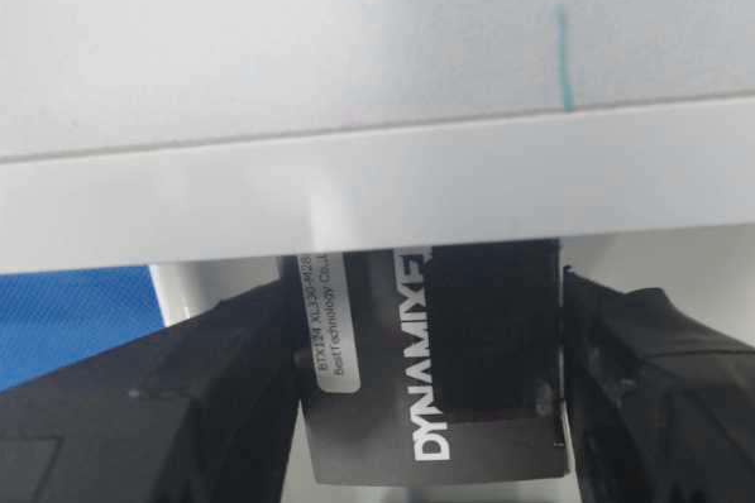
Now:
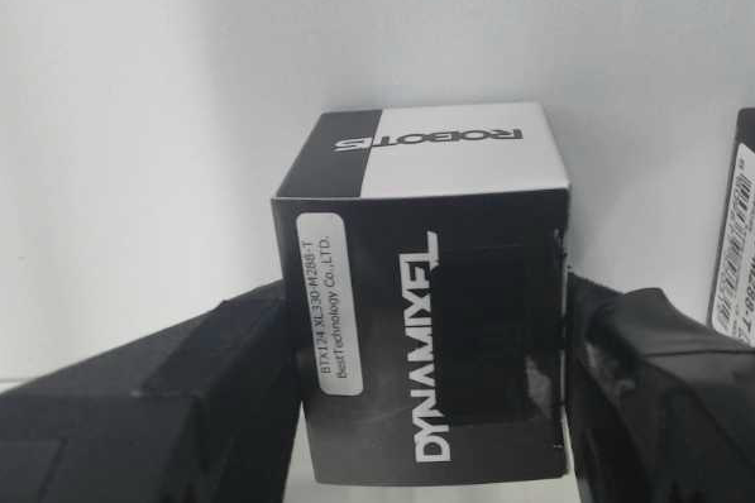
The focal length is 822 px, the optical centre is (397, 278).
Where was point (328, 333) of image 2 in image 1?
moved
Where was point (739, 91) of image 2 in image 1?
out of view
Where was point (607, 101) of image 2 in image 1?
out of view
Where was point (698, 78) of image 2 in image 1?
out of view
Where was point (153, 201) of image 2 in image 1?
out of view
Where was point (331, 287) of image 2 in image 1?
moved
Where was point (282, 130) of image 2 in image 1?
out of view
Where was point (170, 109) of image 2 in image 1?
out of view
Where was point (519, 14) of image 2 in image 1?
out of view
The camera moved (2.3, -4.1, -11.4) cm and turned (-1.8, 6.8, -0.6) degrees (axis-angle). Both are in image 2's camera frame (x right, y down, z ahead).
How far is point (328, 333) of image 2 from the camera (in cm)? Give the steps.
Match in image 1: it moved, so can't triangulate
Estimated depth ≈ 14.7 cm
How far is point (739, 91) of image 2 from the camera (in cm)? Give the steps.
Match in image 1: out of view, so can't triangulate
Estimated depth ≈ 18.0 cm
